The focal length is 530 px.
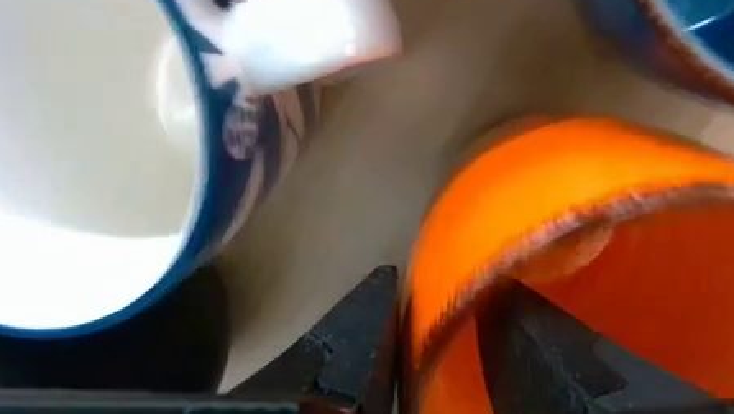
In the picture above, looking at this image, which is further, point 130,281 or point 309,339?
point 130,281

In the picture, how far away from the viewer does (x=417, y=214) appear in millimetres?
191

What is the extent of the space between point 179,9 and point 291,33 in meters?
0.017

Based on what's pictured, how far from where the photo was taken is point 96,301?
0.104 m

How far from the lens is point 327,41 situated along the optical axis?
0.293ft

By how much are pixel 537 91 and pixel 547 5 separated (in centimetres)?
2.7

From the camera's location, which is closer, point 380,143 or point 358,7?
point 358,7

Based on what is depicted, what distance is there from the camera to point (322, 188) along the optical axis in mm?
195

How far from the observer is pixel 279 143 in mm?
115

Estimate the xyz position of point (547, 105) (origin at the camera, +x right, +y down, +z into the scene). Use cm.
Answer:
(6.0, -3.3, 17.3)

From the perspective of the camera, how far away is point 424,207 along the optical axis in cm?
19.0

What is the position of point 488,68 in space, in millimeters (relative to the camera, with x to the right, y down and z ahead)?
(40, -46, 173)

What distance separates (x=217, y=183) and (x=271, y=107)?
2.2 cm

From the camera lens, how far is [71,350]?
5.05 inches

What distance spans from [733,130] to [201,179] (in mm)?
210

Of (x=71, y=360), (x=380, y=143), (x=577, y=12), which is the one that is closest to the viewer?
(x=71, y=360)

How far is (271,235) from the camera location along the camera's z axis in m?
0.204

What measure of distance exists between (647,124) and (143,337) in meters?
0.167

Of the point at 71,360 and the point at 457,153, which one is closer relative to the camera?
the point at 71,360

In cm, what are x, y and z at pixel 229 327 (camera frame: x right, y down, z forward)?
(-5.0, 4.4, 19.8)

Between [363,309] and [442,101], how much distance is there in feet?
0.368

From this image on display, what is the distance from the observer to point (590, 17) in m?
0.163

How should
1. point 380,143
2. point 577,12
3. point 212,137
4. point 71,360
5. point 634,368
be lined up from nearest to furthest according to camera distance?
point 634,368
point 212,137
point 71,360
point 577,12
point 380,143
